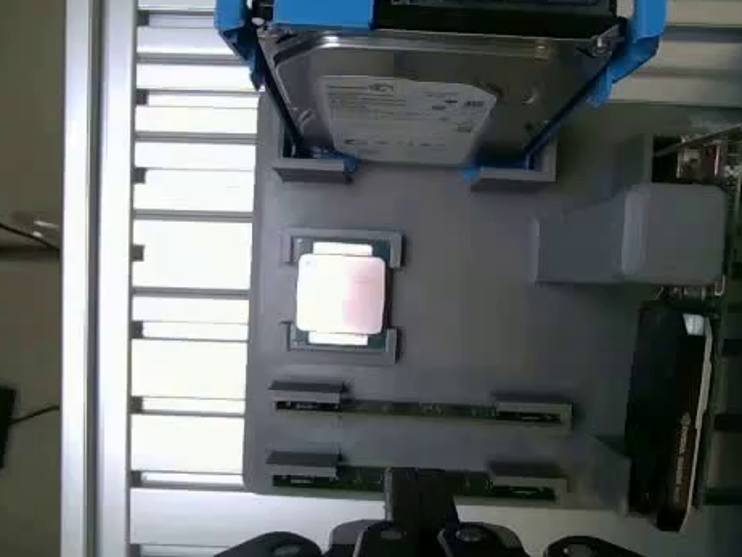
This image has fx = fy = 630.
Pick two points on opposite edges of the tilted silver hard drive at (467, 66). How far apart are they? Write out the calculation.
Physical size ≈ 11.2 cm
Opposite edges: (239, 53), (622, 76)
Size in the image = sqrt((622 - 239)^2 + (76 - 53)^2) = 384 px
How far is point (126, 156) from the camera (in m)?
0.326
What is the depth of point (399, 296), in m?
0.318
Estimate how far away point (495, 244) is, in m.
0.316
